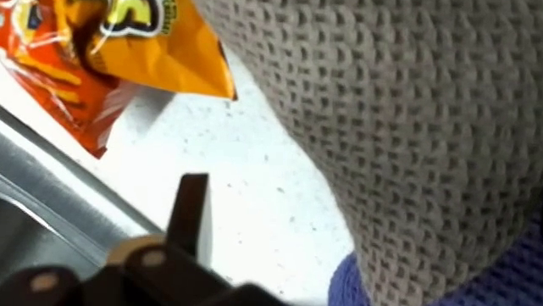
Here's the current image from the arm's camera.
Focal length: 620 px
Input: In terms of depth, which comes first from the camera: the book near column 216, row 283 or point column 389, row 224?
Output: not visible
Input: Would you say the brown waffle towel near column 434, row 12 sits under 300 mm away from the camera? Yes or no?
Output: yes
